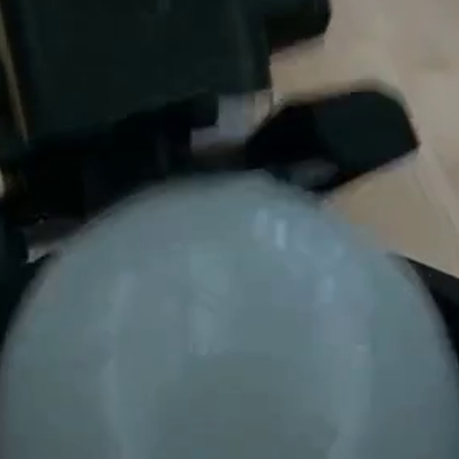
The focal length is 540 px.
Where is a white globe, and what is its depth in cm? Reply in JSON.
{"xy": [229, 349], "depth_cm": 6.5}
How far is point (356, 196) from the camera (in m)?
0.271
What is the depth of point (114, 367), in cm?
6.5
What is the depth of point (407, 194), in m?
0.273
